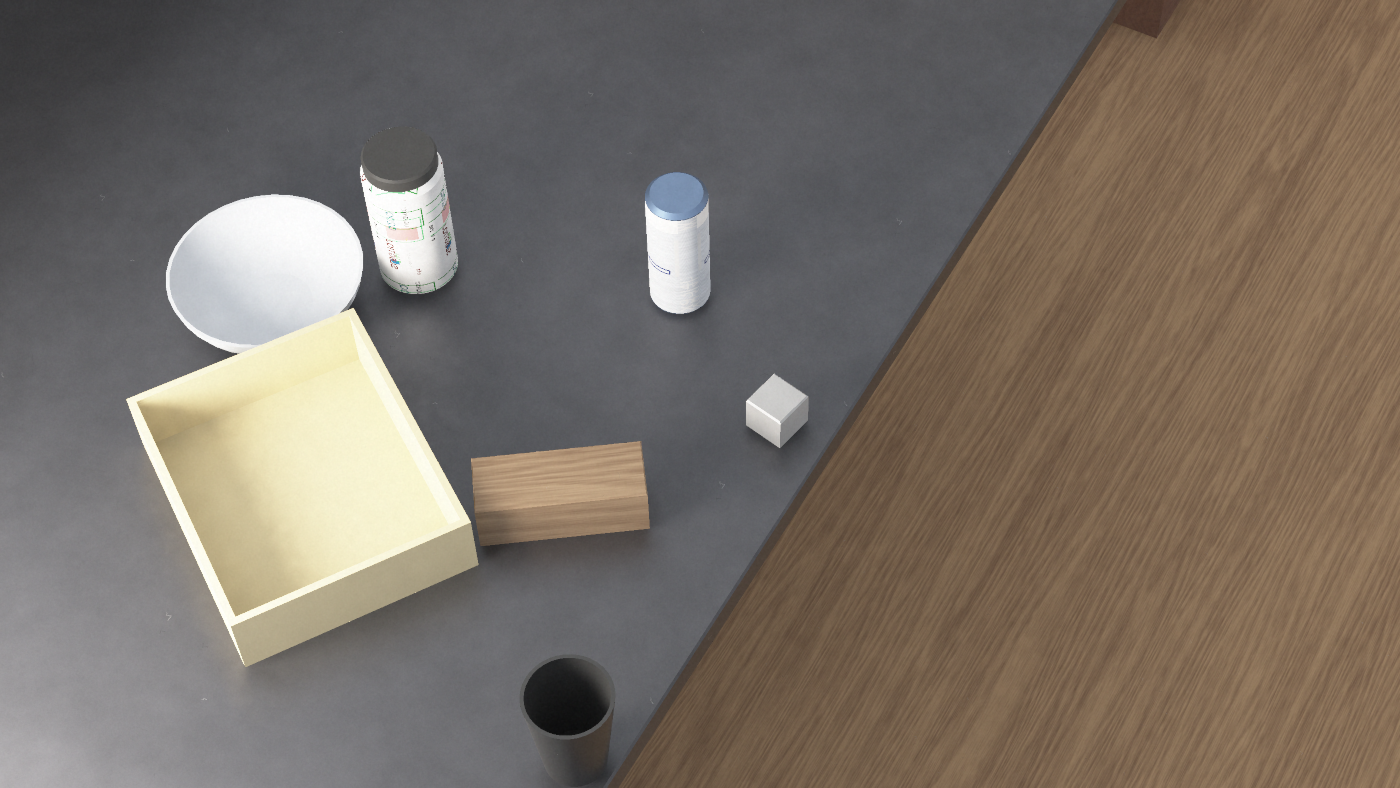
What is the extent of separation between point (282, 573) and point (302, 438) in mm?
133

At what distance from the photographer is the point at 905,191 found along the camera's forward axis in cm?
207.6

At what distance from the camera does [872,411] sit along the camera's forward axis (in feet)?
8.784

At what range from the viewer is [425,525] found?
1870mm

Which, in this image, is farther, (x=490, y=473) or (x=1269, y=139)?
(x=1269, y=139)

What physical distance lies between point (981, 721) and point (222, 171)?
3.220 feet

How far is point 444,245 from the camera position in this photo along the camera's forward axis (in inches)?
77.90

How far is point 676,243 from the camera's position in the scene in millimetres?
1915

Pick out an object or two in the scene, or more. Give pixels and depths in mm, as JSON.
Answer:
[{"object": "block", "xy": [560, 493], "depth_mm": 1828}, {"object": "bin", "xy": [303, 485], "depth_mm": 1895}]

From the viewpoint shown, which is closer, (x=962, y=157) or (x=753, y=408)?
(x=753, y=408)

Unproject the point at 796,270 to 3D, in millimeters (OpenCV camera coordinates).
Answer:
(85, -109, 2024)

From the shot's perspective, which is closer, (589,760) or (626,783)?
(589,760)

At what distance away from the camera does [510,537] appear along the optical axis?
1854 millimetres

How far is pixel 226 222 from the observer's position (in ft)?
6.621

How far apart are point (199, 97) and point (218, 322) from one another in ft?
0.922

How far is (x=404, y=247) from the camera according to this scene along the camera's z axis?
77.03 inches

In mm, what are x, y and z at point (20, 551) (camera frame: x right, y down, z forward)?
(-554, 128, 1866)

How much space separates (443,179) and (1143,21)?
4.513 ft
